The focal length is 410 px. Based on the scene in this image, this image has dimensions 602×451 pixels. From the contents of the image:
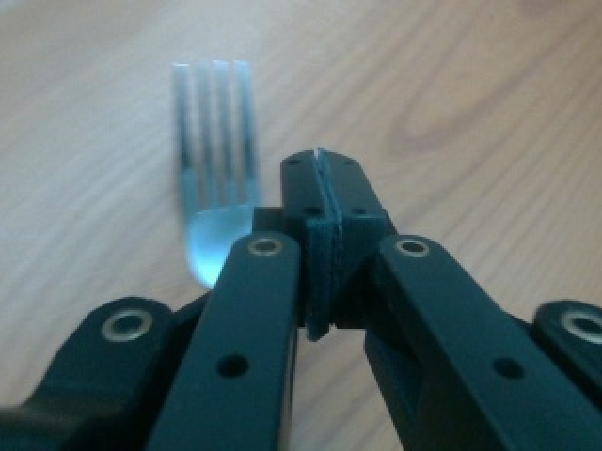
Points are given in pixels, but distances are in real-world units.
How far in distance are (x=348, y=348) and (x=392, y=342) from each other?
5.2cm

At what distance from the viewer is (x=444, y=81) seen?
0.16m

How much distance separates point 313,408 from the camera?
0.404ft

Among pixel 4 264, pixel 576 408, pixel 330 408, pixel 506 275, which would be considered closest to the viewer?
pixel 576 408

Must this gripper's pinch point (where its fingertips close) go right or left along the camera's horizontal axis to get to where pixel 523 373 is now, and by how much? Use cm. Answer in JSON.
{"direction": "right", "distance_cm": 2.8}

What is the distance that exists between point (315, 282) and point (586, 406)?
0.05 meters

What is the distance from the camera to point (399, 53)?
0.508ft

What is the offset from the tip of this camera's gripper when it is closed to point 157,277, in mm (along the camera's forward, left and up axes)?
(6, 42, -19)

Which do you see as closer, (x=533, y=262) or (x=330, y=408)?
(x=330, y=408)

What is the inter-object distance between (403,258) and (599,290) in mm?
140

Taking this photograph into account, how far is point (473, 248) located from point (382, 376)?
86 millimetres

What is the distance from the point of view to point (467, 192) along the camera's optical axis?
0.509ft

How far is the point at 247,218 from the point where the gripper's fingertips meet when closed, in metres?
0.03

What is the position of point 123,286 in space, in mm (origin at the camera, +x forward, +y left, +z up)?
(111, 49, -17)

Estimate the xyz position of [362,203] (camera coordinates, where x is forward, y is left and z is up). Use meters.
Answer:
(0.087, -0.013, 0.005)

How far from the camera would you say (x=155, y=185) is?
0.12m

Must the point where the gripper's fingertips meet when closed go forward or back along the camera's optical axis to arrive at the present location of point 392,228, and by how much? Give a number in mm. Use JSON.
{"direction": "back", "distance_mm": 18}

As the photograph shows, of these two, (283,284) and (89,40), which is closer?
(283,284)

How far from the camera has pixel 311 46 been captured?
0.467 ft

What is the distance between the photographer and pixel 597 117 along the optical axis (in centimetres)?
18.6

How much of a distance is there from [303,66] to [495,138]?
82 mm

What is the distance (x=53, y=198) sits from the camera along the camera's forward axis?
0.11 meters

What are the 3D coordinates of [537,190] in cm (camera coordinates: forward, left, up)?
(16.7, -9.5, 1.4)

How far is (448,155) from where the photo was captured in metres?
0.15

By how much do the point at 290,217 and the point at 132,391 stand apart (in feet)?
0.15

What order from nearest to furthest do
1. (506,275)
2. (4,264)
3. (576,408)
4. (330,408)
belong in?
(576,408) < (4,264) < (330,408) < (506,275)

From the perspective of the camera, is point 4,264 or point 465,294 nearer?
point 465,294
